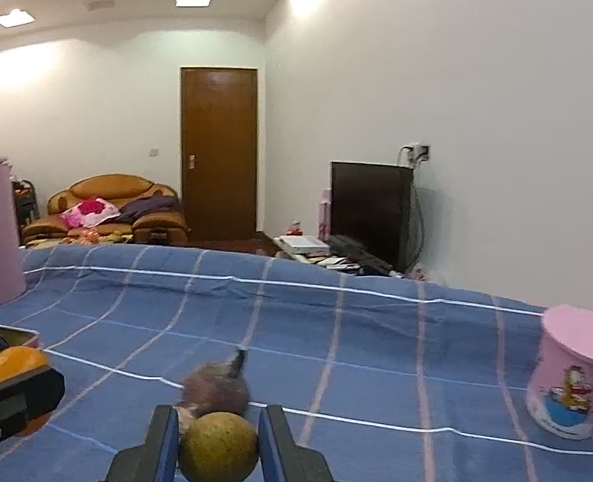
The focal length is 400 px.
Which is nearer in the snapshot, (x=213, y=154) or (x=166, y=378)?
(x=166, y=378)

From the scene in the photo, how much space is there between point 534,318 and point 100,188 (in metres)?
4.085

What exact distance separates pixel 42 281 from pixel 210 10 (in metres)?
4.407

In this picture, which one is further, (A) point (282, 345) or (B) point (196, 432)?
(A) point (282, 345)

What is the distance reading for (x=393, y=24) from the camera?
177.6cm

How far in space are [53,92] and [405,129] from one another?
3881 mm

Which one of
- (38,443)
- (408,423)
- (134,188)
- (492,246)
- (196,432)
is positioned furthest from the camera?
(134,188)

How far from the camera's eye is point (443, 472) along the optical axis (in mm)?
210

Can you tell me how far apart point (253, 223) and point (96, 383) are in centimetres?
446.6

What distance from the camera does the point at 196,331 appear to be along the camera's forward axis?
15.78 inches

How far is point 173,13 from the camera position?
3911mm

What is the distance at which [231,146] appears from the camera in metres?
4.481

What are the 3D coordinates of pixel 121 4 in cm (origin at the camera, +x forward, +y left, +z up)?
(342.7, 167.4, 266.7)

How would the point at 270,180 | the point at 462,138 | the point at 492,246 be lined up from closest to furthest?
the point at 492,246
the point at 462,138
the point at 270,180

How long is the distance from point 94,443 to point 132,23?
4.847m

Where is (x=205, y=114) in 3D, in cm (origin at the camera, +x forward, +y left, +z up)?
(431.3, 97.6, 148.5)

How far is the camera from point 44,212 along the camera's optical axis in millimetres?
3872

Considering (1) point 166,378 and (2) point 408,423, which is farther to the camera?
(1) point 166,378

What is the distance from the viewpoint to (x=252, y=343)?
384 mm

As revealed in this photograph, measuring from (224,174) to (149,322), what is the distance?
4237 millimetres

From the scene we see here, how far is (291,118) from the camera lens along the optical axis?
3.558 meters

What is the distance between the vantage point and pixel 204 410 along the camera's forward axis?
0.233 meters

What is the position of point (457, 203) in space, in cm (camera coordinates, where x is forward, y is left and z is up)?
(147.6, -64.2, 16.9)
